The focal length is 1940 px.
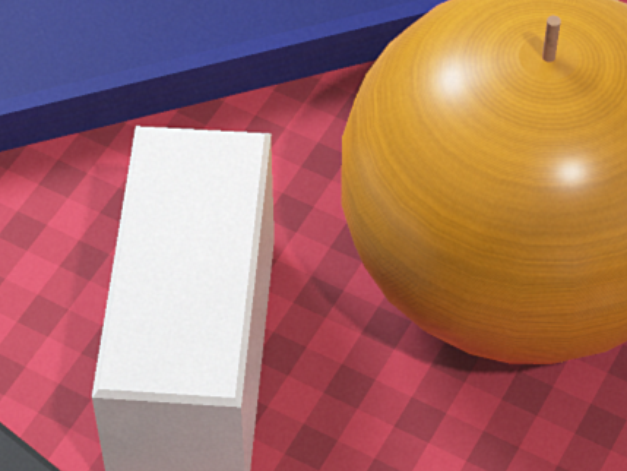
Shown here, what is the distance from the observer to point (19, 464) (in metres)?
0.38

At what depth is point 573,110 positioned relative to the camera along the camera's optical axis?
0.36m

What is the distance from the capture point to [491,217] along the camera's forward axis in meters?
0.36

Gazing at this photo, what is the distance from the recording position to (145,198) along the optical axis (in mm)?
385

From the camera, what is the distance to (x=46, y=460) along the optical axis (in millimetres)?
384

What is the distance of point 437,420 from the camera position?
1.317ft

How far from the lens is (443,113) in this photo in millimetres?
363

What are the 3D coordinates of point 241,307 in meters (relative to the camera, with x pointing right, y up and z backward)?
(-0.014, -0.014, -0.370)

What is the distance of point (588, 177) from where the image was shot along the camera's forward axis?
35.6 cm

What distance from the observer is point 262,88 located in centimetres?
45.3
